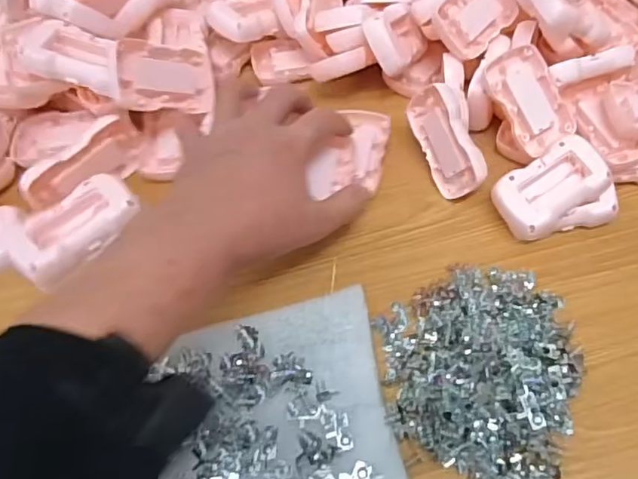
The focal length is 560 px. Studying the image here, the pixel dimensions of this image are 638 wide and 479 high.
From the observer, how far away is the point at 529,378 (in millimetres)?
339

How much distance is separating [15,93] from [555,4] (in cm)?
44.5

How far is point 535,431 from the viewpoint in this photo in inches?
13.05

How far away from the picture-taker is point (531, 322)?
14.40 inches

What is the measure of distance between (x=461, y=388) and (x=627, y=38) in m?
0.36

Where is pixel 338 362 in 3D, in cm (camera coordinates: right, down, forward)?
(1.7, 7.9, 37.9)

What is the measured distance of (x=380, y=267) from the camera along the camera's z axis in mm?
422

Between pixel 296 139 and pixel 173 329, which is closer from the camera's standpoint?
pixel 173 329

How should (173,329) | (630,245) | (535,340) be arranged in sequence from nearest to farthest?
(173,329), (535,340), (630,245)

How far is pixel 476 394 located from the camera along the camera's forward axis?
1.118ft

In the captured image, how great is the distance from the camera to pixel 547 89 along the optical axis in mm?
427

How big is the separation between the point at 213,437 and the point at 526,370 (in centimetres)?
19.4

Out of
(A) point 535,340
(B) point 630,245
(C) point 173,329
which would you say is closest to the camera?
(C) point 173,329

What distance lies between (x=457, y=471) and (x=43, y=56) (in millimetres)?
422

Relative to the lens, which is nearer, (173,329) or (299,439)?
(173,329)

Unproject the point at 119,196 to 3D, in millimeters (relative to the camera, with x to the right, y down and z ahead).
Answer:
(-143, -35, 457)

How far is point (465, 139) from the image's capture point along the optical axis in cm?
40.7

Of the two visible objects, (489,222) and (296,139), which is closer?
(296,139)

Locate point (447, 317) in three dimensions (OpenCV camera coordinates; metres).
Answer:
(0.091, 0.053, 0.380)

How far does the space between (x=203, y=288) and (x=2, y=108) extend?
0.31 meters

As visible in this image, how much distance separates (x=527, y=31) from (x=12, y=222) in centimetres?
44.0

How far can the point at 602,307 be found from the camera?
38.3 centimetres

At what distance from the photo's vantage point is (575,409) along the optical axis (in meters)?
0.35
